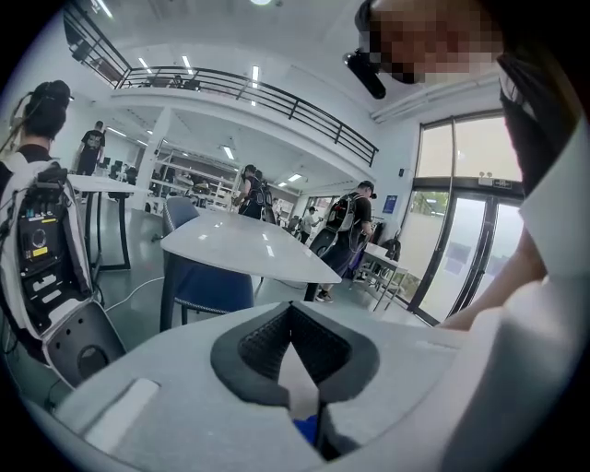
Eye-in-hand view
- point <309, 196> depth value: 521 centimetres
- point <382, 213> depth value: 303 centimetres
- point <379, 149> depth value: 347 centimetres
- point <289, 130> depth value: 264 centimetres
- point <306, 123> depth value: 287 centimetres
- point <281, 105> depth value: 261 centimetres
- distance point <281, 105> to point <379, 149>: 309 centimetres
